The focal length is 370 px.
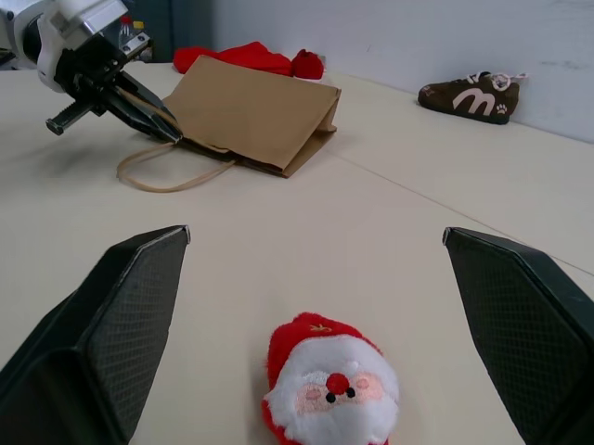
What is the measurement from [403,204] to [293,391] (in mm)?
239

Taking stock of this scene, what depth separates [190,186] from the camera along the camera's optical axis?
327 mm

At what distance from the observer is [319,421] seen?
13.1 cm

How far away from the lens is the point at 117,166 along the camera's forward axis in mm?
343

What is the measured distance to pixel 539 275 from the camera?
0.066 m

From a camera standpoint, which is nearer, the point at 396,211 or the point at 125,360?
the point at 125,360

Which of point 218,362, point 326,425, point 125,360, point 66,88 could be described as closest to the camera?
point 125,360

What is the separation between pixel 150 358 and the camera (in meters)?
0.075

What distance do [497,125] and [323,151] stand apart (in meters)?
0.357

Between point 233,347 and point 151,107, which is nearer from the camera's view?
point 233,347

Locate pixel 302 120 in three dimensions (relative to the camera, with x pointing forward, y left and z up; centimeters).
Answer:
(38.8, -1.1, 10.3)

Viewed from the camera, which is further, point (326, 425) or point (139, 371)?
point (326, 425)

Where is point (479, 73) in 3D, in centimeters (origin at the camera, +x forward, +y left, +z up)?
(62.8, -32.2, 24.9)

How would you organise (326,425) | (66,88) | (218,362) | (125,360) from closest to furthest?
(125,360)
(326,425)
(218,362)
(66,88)

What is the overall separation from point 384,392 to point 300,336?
1.63 inches

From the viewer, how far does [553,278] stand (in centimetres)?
6.6

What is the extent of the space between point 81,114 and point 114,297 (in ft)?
1.009

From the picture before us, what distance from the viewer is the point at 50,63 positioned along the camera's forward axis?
281 millimetres

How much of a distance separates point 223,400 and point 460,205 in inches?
11.16

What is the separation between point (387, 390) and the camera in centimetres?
13.8

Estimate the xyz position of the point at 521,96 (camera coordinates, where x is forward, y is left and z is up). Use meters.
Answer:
(0.621, -0.390, 0.207)

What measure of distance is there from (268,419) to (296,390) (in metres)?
0.017

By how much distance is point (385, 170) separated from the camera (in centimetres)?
40.1
